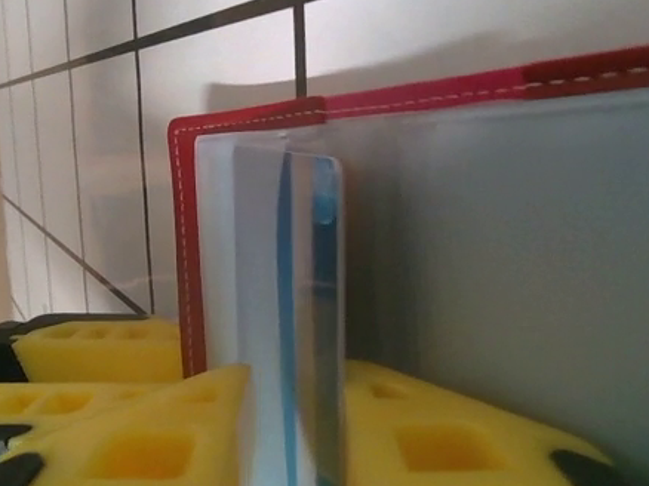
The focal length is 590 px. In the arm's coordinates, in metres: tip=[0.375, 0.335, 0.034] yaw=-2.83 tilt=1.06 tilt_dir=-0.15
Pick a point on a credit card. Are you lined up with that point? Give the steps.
Credit card: at (313, 260)
Where the gripper would land if lowered straight down: (321, 385)
Gap right in the picture ≈ -0.004 m
Gap up in the picture ≈ 0.020 m
Picture right, in the arm's axes = (cos(yaw), sin(yaw)) = (cos(-2.83), sin(-2.83)) = (-0.952, -0.307)
Picture up, in the arm's axes = (-sin(yaw), cos(yaw)) = (0.307, -0.952)
Move = gap right × picture right + gap up × picture up = -0.004 × (-0.952, -0.307) + 0.020 × (0.307, -0.952) = (0.010, -0.018) m
Target = tip + move = (0.375, 0.335) + (0.010, -0.018) = (0.385, 0.317) m
Length of the move = √(0.010² + (-0.018)²) = 0.021 m
Lined up (within 0.02 m)? 0.021 ≥ 0.02, so no
